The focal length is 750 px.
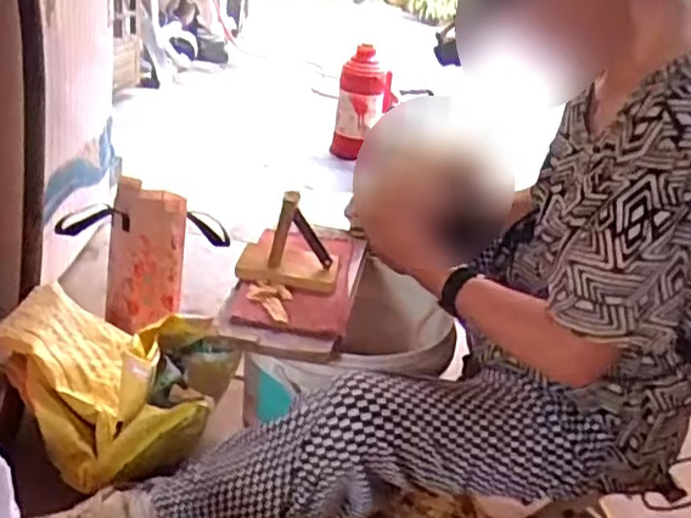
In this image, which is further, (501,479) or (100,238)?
(100,238)

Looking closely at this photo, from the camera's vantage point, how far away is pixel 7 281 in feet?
4.434

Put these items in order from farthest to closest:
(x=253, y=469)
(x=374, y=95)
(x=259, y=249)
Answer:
(x=374, y=95) > (x=259, y=249) > (x=253, y=469)

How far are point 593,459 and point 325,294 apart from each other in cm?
39.8

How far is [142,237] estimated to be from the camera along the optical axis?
131.6 centimetres

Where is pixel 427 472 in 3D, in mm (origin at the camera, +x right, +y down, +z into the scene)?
(91, 238, 845)

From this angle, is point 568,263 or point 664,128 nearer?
point 664,128

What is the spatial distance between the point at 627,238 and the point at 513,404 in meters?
0.246

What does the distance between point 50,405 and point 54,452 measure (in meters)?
0.067

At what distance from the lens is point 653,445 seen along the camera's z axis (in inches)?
37.23

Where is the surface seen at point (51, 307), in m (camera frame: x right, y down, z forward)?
(-0.456, 0.075, 1.155)

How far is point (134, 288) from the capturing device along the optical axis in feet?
4.426

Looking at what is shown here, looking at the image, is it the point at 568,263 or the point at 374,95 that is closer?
the point at 568,263

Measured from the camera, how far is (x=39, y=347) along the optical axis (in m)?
1.081

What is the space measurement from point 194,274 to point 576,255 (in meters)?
1.115

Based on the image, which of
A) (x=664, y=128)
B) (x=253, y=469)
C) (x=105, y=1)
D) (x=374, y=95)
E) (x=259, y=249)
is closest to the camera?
(x=664, y=128)

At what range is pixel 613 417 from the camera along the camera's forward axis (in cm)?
92.5

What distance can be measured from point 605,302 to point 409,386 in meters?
0.225

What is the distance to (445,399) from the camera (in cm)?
85.0

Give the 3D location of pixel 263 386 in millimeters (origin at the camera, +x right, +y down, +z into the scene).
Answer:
(-113, 175, 1035)

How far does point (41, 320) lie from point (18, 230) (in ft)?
0.749

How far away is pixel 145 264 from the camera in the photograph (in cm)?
131.7

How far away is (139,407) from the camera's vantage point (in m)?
1.029
